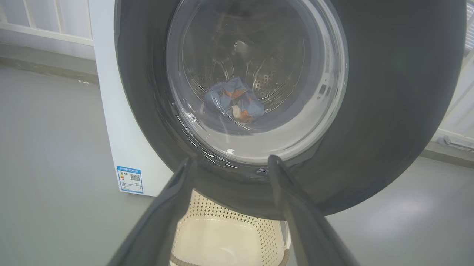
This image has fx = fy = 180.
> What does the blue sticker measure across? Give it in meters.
approximately 0.069 m
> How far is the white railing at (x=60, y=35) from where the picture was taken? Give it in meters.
approximately 1.018 m
